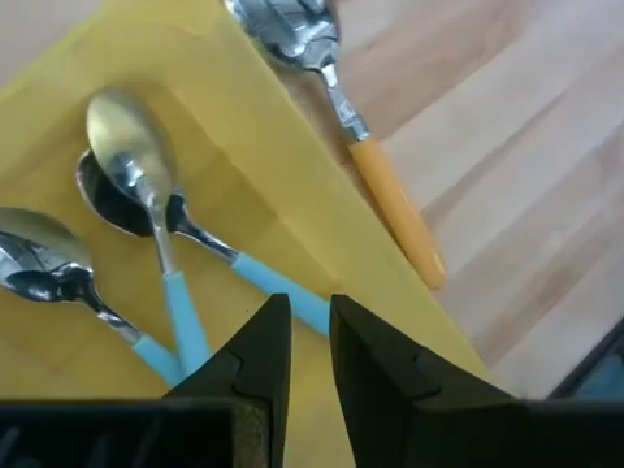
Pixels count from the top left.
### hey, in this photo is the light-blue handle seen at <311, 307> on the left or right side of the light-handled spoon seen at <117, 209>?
right

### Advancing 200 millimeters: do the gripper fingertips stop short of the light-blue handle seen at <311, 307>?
no

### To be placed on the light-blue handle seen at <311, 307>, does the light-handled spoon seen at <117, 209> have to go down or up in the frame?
down

